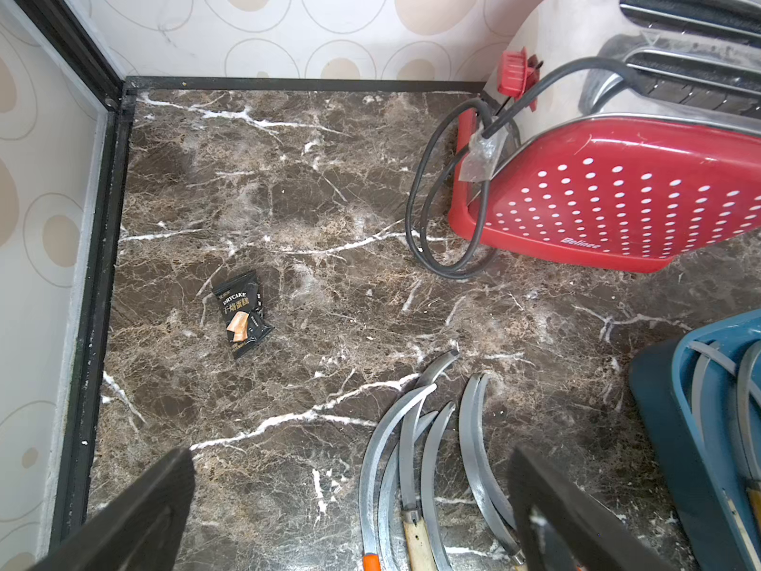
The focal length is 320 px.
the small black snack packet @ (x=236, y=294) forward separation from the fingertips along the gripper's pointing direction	24.5 cm
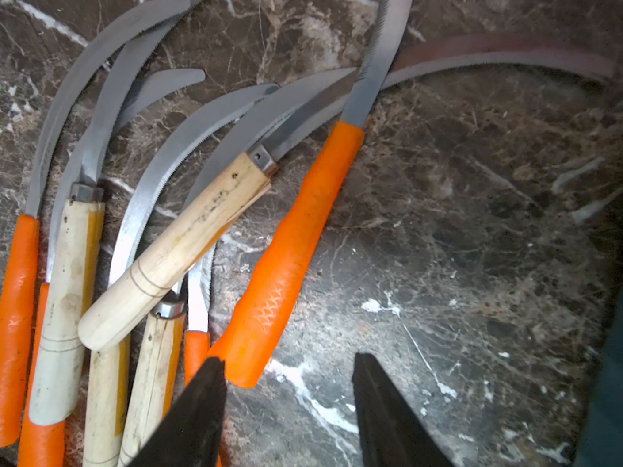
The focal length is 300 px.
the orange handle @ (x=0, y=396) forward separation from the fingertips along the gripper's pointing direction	5.9 cm
